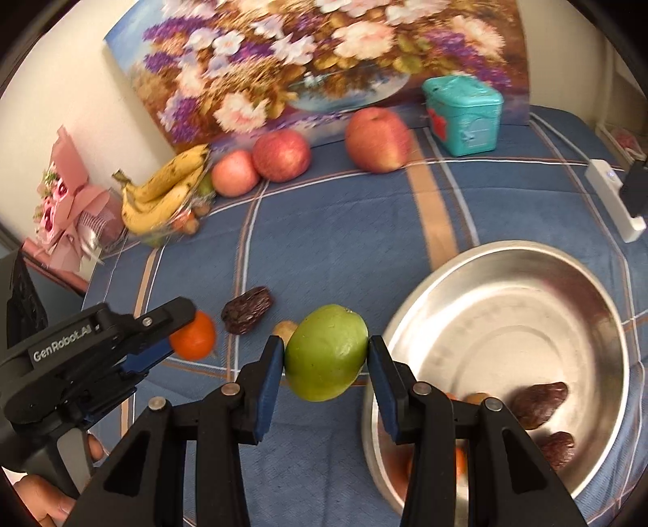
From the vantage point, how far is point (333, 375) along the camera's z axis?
0.343 feet

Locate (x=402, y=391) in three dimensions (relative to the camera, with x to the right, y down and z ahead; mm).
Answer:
(27, 38, 74)

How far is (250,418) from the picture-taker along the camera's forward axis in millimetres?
66

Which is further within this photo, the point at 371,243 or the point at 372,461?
the point at 371,243

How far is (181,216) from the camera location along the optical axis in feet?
0.994

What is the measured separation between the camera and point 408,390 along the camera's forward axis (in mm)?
75

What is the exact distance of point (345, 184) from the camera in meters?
0.274

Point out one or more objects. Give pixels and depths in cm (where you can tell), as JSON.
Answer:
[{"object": "steel bowl", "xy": [506, 284], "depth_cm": 16.4}, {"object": "green fruit", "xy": [326, 353], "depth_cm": 10.4}, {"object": "pink bouquet", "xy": [65, 211]}, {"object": "white power strip", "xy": [616, 199]}, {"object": "small brown fruit", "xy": [286, 328]}]

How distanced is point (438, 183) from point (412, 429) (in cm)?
24.2

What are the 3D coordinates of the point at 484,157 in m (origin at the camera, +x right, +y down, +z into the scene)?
(0.196, -0.147, 0.229)

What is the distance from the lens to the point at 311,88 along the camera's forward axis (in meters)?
0.261

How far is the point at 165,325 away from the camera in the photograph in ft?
0.411

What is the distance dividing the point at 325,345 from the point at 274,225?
206mm

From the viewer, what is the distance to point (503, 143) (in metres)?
0.230

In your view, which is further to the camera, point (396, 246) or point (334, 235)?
point (334, 235)

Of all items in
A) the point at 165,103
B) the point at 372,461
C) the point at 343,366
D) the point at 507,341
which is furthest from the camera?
the point at 165,103

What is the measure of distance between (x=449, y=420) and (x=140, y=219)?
44.8 cm

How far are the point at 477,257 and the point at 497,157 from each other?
0.588 ft
